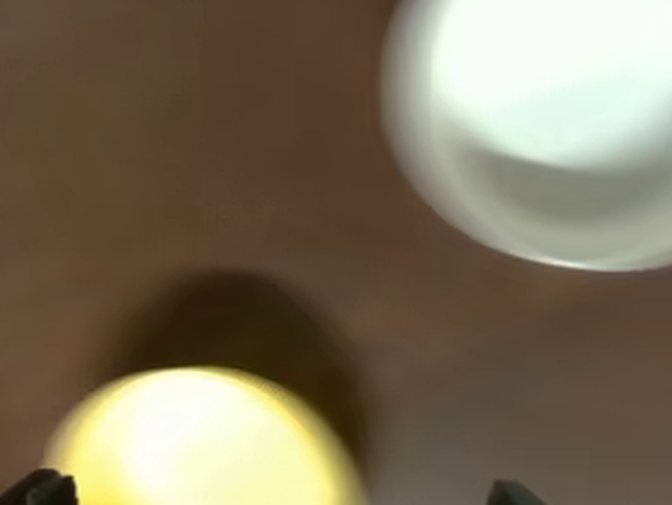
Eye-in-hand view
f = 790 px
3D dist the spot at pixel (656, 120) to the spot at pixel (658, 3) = 42 mm
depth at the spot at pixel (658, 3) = 295 mm
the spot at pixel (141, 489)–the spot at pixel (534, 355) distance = 177 mm
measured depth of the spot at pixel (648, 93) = 297 mm
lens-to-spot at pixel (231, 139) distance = 330 mm
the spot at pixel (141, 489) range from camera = 341 mm
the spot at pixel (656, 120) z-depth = 297 mm
